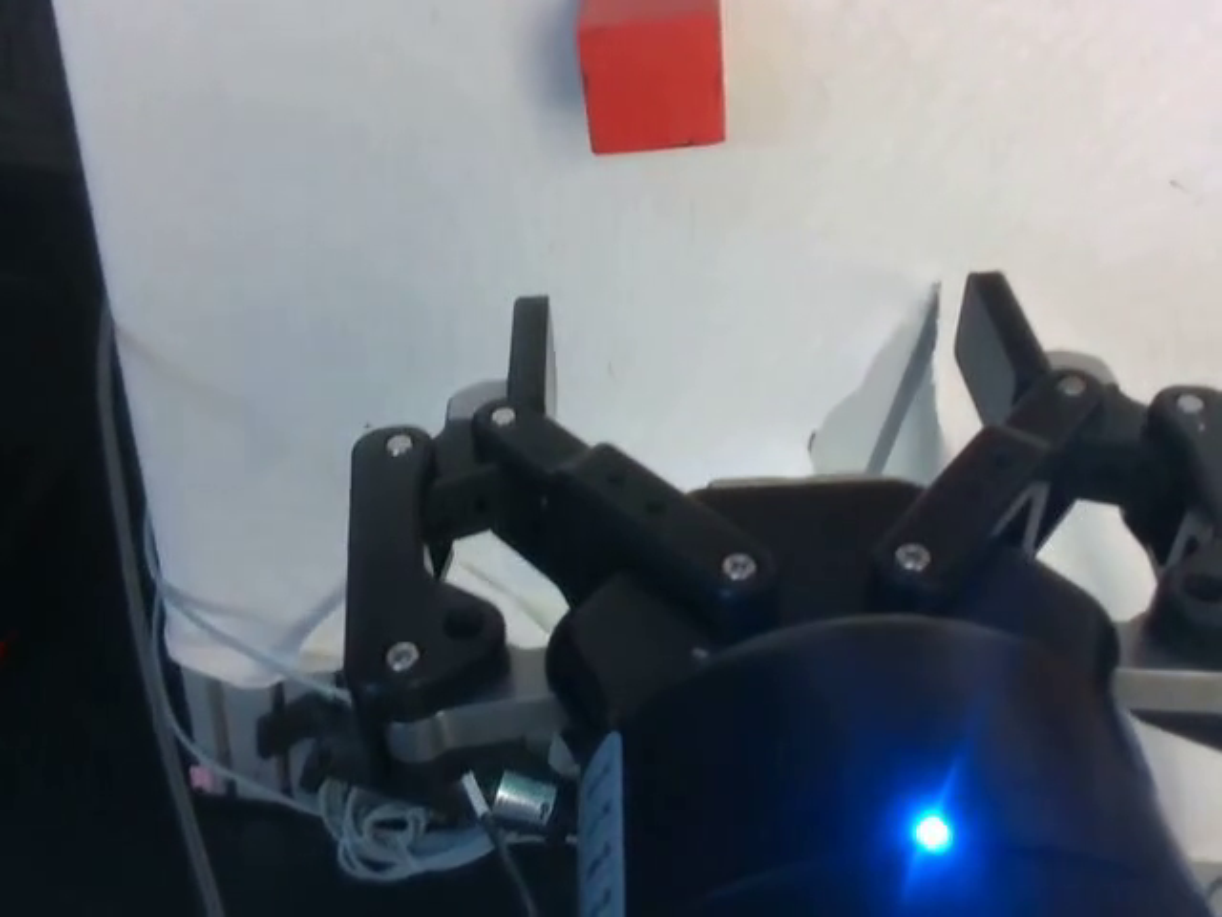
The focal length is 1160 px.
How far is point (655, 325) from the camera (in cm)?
54.2
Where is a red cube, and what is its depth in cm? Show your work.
Pixel: (652, 75)
Endpoints: (580, 78), (721, 72)
Apparent size = √((721 − 580)² + (78 − 72)²) = 141 px
True size ≈ 4.9 cm
Distance from the camera = focal length × true size ÷ apparent size = 1160 × 4.9 ÷ 141 = 40.3 cm
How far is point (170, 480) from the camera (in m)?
0.635
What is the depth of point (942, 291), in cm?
51.7
